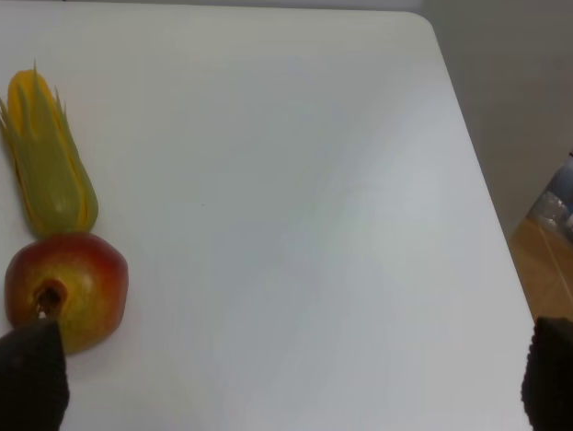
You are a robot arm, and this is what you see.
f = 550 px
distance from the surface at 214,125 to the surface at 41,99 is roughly 15 cm
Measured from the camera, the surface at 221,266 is 43 cm away.
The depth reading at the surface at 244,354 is 39 cm.
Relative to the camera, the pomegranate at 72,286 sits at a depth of 33 cm.
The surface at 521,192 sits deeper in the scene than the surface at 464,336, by 65 cm.
